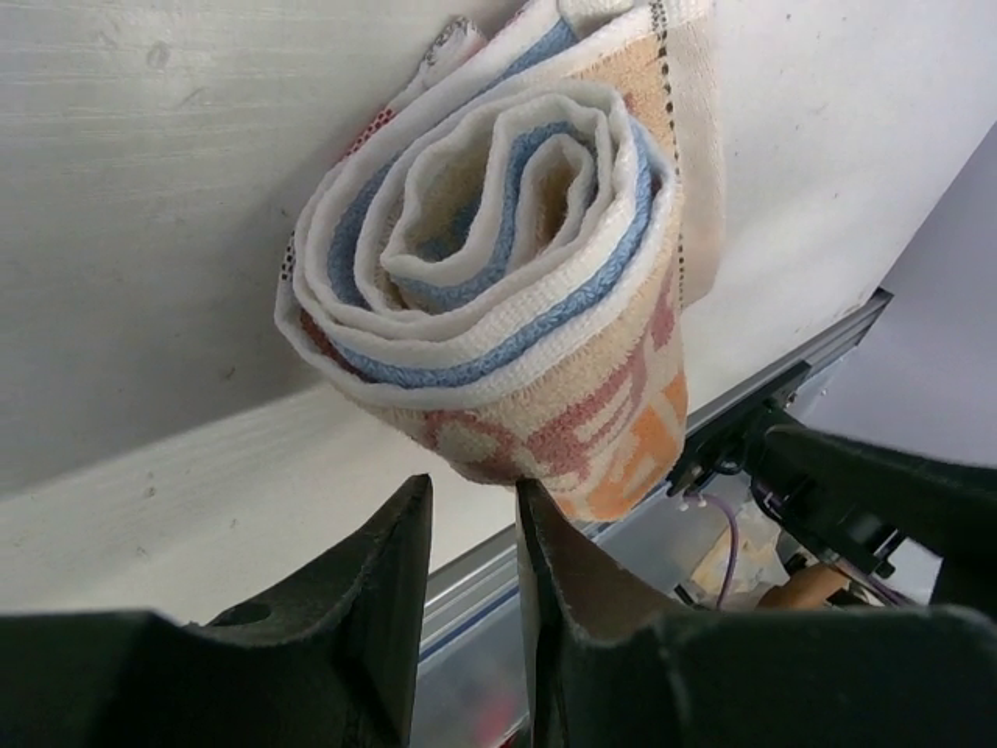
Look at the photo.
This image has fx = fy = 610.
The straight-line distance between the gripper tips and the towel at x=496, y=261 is 6 cm.
